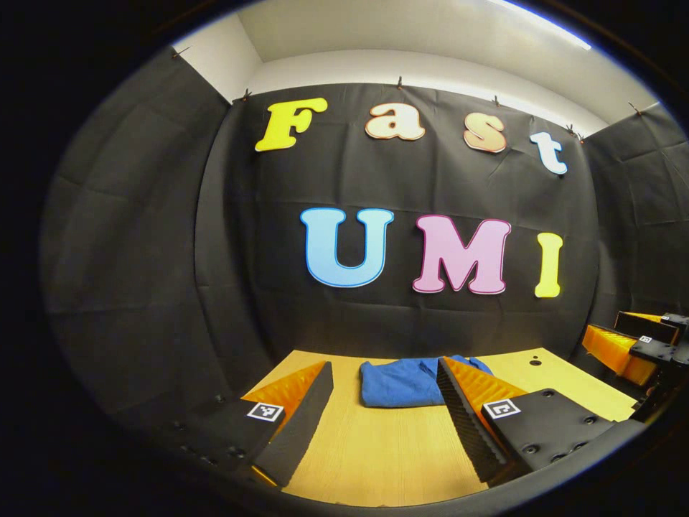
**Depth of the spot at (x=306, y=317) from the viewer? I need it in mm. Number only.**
889

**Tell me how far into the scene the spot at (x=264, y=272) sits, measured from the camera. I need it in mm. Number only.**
914

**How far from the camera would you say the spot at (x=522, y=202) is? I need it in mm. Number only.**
702

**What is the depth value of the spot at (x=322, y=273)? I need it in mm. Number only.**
852

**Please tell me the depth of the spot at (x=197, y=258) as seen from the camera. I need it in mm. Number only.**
800

